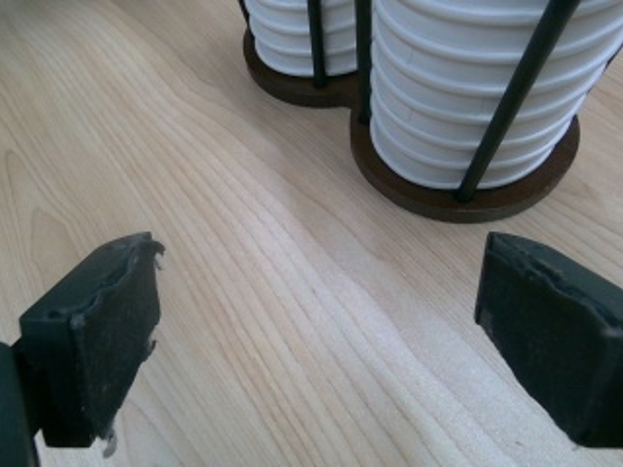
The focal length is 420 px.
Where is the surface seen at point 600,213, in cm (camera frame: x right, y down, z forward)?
(12.9, -0.9, 19.8)

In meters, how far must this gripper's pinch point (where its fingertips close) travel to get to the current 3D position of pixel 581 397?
0.06

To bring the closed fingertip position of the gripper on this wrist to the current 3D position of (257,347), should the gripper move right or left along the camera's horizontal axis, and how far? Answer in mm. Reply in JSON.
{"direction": "left", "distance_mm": 25}

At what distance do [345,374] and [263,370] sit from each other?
3.4 cm

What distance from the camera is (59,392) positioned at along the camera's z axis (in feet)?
0.20

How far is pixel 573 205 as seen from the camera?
0.658 ft

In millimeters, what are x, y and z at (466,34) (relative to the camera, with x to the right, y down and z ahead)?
(46, -60, 130)

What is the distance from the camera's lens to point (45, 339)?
60 mm

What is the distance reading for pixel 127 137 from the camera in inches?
9.91

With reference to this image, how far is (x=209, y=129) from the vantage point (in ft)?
0.81

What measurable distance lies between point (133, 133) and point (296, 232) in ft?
0.42

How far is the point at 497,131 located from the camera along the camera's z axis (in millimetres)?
149

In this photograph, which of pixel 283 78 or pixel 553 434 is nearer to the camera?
pixel 553 434

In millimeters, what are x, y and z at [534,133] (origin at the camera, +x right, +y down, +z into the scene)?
(84, -38, 166)

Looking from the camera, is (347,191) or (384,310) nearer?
(384,310)

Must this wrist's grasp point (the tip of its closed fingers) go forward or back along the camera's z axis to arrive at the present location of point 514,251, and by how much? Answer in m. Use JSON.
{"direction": "back", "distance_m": 0.027}

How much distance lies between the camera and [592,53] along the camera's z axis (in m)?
0.14

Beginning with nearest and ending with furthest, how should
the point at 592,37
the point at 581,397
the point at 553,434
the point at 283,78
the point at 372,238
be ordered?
the point at 581,397, the point at 592,37, the point at 553,434, the point at 372,238, the point at 283,78

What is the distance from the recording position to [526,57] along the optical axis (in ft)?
0.40

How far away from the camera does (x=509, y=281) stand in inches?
3.36

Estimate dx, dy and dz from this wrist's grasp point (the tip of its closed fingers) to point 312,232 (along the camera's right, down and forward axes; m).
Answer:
(-0.001, -0.007, 0.095)

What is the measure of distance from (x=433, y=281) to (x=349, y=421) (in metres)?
0.07

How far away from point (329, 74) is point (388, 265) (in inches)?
4.43

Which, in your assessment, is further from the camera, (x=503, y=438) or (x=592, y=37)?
(x=503, y=438)

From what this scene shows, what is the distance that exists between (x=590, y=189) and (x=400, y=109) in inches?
4.03

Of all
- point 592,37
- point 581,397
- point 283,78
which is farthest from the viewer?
point 283,78

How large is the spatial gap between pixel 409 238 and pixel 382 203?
2.3 cm
